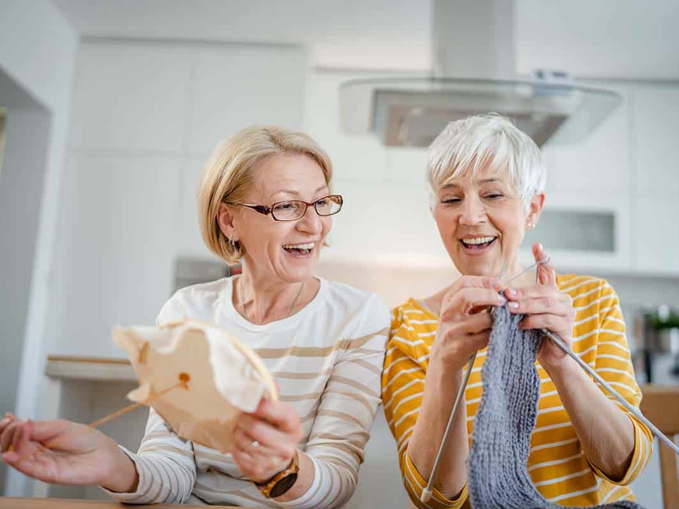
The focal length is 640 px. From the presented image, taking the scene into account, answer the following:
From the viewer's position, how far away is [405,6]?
9.70 feet

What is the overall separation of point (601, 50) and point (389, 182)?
1292 mm

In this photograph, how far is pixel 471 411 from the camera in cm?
100

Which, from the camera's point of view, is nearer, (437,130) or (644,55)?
(437,130)

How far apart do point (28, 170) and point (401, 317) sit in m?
2.64

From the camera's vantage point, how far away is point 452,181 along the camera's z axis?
1.08 metres

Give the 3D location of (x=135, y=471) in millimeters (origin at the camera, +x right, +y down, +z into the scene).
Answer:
(-259, 274, 806)

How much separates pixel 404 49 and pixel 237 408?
312 centimetres

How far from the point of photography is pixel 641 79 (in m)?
3.60

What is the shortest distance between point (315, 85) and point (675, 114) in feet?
6.61

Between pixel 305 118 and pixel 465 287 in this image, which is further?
pixel 305 118

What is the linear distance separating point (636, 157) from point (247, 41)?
222 centimetres

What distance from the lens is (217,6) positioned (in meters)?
3.06

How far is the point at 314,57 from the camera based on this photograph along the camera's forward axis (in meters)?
3.53

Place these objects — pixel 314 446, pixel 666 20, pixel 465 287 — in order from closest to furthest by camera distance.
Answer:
pixel 465 287 < pixel 314 446 < pixel 666 20

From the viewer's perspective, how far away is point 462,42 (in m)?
2.33

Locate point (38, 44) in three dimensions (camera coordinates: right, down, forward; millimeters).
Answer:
(-1415, -986, 2995)

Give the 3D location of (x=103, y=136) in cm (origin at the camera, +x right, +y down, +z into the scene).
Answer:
(-124, -62, 335)

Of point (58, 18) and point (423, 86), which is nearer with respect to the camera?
point (423, 86)

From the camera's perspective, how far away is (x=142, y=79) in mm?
3404

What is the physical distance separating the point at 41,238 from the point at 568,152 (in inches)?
110

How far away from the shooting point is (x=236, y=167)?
1038 mm

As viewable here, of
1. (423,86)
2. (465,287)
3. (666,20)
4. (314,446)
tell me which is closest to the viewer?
(465,287)
